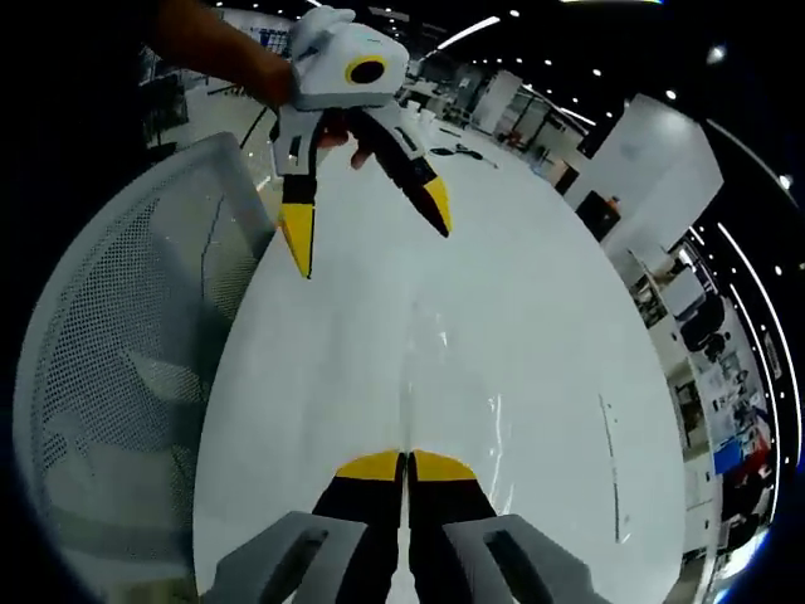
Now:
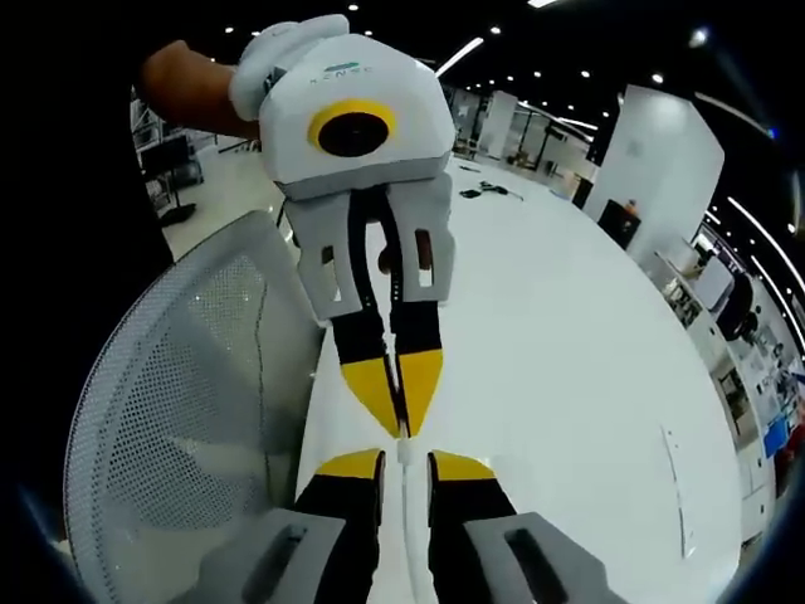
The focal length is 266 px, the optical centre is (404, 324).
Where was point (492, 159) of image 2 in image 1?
[483, 133]
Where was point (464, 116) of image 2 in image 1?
[464, 88]
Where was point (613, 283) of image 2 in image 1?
[572, 259]
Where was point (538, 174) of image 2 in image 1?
[528, 156]
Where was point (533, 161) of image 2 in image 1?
[525, 143]
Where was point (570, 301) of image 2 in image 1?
[519, 261]
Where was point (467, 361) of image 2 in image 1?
[396, 289]
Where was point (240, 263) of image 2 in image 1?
[202, 177]
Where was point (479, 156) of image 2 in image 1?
[470, 128]
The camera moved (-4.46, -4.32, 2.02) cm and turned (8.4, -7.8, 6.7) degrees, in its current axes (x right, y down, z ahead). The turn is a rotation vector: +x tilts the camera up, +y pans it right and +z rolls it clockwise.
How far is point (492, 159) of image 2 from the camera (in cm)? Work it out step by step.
In image 1: (483, 133)
Lens distortion: too large to triangulate
Estimated depth ≈ 495.5 cm
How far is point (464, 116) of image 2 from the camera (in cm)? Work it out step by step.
In image 1: (464, 88)
Lens distortion: too large to triangulate
Estimated depth ≈ 466.3 cm
